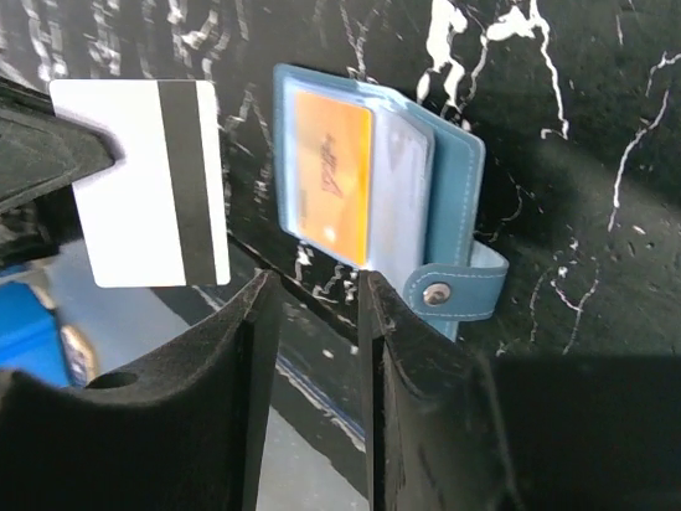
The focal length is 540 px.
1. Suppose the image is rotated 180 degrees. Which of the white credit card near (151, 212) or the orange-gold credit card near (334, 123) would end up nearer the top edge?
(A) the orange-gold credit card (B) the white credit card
B
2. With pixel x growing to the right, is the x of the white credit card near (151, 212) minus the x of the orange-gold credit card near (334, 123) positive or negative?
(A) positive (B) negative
B
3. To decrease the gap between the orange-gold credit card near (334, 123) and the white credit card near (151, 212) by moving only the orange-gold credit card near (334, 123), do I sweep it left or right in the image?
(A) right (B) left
B
